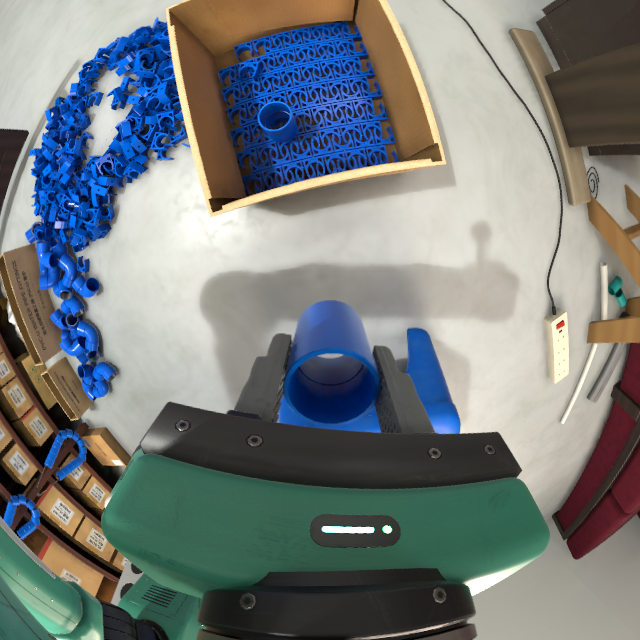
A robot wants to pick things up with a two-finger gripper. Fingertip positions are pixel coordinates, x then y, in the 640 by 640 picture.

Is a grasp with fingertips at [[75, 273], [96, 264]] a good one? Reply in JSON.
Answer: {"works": false, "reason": "slips"}

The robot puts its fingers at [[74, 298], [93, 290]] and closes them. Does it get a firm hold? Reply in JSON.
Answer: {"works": false, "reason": "finger_hits_object"}

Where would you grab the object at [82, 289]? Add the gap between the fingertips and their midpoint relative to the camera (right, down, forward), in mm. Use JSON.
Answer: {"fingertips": [[93, 268], [93, 302]], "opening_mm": 85, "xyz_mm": [-520, -78, 479]}

